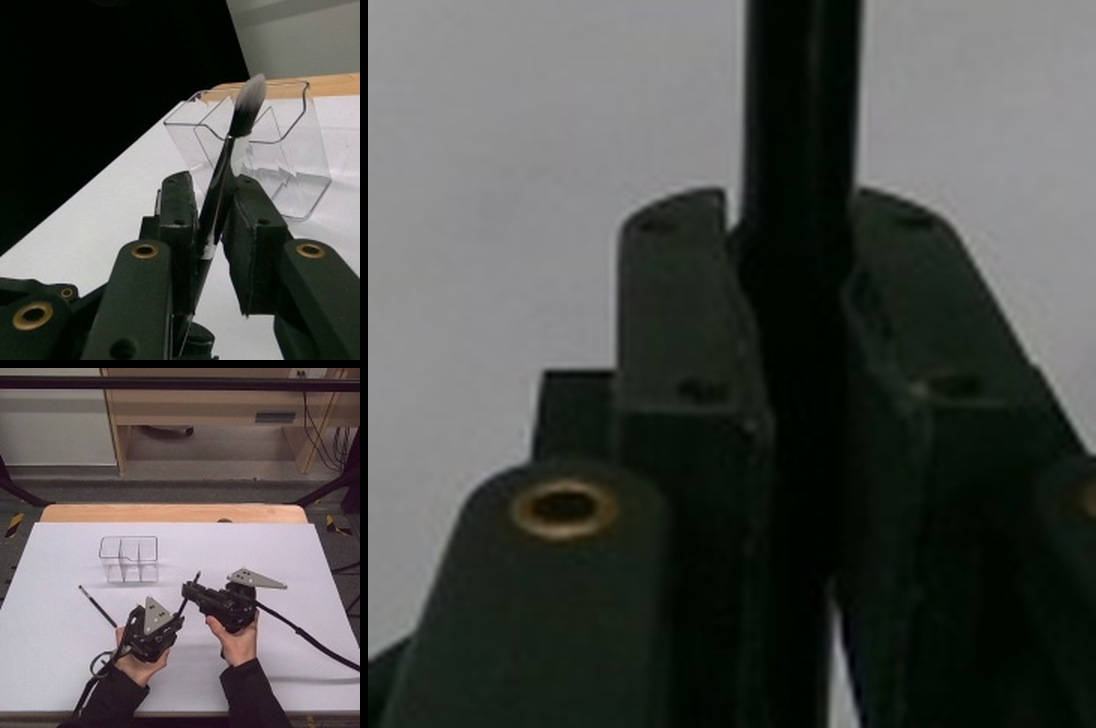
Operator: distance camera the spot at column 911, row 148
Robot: 23.7 cm, roughly.
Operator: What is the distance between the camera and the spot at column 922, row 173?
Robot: Approximately 23.4 cm.
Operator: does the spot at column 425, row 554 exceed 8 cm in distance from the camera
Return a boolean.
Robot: True
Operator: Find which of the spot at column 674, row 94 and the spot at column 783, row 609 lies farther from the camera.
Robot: The spot at column 674, row 94.
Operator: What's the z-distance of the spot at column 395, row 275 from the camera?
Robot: 21.6 cm.
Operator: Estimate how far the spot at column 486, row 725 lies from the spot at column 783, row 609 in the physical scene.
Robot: I get 3.8 cm.
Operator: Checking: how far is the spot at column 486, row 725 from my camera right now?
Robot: It's 5.6 cm away.
